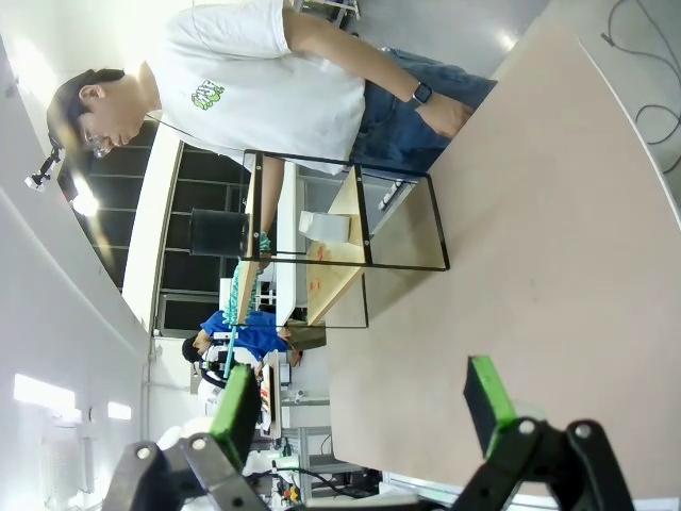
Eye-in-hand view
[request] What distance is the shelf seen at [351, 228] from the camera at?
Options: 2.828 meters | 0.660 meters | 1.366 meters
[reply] 0.660 meters
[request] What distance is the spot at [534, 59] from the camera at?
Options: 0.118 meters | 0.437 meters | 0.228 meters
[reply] 0.437 meters
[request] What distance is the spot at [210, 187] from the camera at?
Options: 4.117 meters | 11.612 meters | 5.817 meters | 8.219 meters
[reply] 5.817 meters
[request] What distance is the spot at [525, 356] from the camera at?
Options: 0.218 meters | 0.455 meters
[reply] 0.455 meters
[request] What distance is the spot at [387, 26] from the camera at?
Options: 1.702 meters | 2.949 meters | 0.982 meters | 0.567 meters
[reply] 2.949 meters
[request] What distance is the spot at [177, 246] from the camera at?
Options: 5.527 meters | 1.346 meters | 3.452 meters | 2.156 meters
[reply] 5.527 meters
